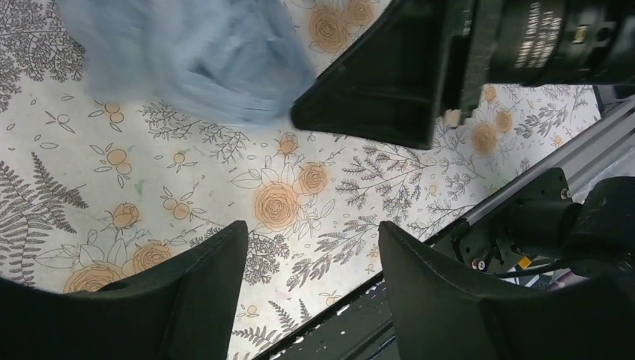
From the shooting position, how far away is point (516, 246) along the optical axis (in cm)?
37.2

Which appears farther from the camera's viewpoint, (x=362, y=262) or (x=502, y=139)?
(x=502, y=139)

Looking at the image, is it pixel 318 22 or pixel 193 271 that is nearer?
pixel 193 271

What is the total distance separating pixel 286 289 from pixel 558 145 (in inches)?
15.89

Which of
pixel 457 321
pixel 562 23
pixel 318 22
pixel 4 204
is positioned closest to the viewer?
pixel 457 321

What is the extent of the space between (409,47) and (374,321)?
0.258 metres

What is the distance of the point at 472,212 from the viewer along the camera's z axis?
368 mm

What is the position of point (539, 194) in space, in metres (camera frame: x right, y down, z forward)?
(0.274, 0.014, 0.397)

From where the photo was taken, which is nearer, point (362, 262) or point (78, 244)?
point (78, 244)

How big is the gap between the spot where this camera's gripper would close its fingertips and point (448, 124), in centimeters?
9.0

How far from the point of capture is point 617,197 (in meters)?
0.278

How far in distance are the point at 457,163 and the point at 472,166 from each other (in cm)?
2.3

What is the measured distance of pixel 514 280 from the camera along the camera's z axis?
39.1 cm

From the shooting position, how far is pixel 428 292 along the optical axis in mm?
84

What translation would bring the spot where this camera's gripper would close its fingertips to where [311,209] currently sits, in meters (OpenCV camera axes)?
(-0.005, 0.005, 0.145)

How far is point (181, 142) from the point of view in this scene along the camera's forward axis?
253 mm

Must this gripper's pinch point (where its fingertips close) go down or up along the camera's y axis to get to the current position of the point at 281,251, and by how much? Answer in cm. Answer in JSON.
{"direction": "down", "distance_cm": 4.1}

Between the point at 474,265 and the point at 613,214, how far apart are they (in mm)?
131

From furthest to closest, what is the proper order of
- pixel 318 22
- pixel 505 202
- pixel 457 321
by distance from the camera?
pixel 505 202 → pixel 318 22 → pixel 457 321

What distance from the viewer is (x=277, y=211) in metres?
0.282

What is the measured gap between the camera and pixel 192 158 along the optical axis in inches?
10.08

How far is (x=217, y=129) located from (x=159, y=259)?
11.2cm

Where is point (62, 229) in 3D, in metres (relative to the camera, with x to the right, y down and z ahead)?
(-0.180, 0.032, 0.224)

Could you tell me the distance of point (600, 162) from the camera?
46.0 cm

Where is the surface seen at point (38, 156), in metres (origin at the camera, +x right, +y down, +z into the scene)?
(-0.193, -0.019, 0.219)

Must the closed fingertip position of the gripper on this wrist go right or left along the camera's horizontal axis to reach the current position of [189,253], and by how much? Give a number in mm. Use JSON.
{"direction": "left", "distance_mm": 39}

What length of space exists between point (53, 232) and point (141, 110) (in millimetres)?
105
